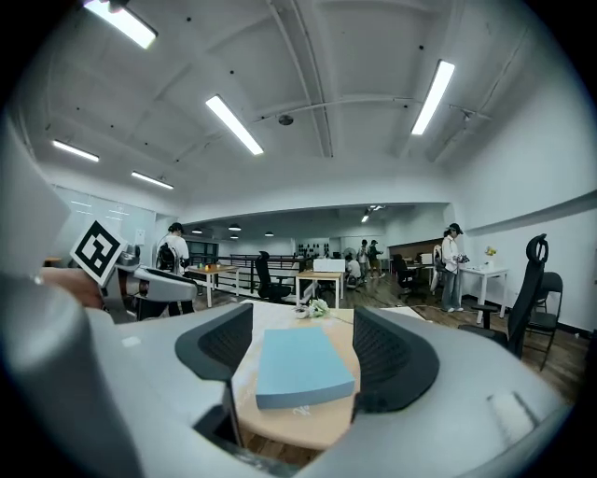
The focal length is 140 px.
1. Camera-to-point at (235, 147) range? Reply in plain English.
Maybe 291 centimetres.
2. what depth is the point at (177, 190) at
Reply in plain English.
Somewhere near 406 centimetres.
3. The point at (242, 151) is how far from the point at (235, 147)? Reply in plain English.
Straight line: 21 centimetres.
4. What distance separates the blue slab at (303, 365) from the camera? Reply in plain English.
Depth: 31 centimetres.
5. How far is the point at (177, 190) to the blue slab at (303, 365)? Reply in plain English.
~622 centimetres
